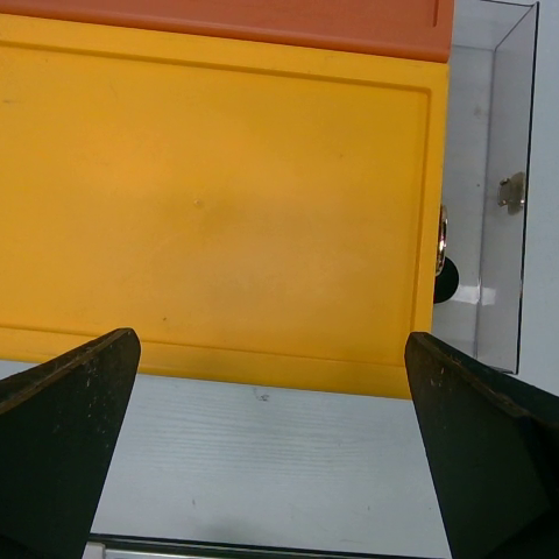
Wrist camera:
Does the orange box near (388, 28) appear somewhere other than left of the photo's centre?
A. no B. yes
B
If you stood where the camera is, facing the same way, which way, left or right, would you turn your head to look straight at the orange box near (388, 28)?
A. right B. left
A
